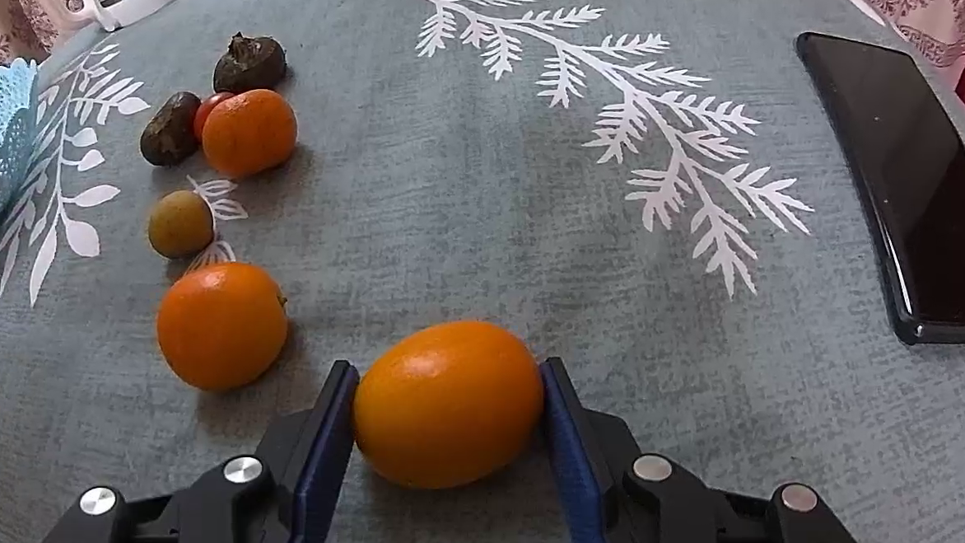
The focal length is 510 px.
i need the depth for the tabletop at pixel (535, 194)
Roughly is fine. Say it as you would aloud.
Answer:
Seventeen centimetres
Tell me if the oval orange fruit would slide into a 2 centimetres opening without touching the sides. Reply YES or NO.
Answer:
NO
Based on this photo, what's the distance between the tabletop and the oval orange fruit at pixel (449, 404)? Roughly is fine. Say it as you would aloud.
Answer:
Nine centimetres
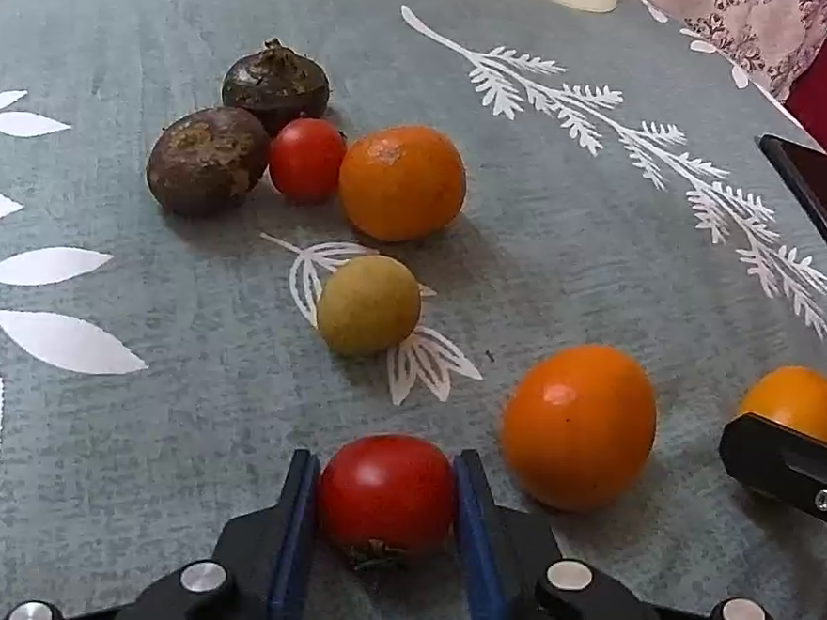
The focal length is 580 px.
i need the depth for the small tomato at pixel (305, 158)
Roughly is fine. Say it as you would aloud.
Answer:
Eighteen centimetres
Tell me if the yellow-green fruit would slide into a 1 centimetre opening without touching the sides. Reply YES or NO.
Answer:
NO
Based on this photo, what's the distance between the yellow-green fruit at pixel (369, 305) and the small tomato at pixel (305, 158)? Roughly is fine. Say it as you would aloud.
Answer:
Six centimetres
